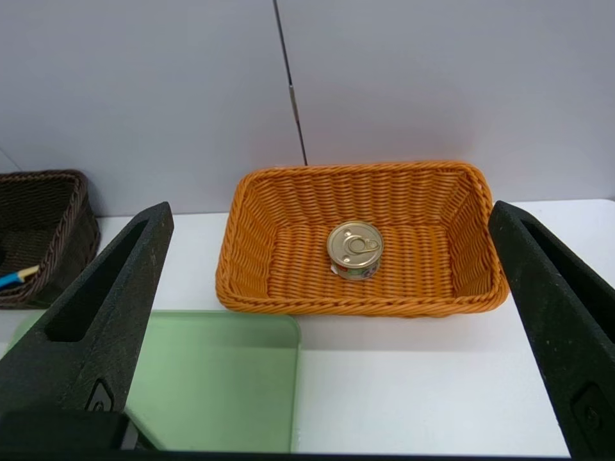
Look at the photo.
Q1. Planning a pinch grasp on the tin can: how wide is it, in cm? Just the number.
A1. 6.4

Q2. How much distance lies between the dark basket located at [29, 207] and the tin can located at [354, 241], point to point, in cm? Just the number.
A2. 48.3

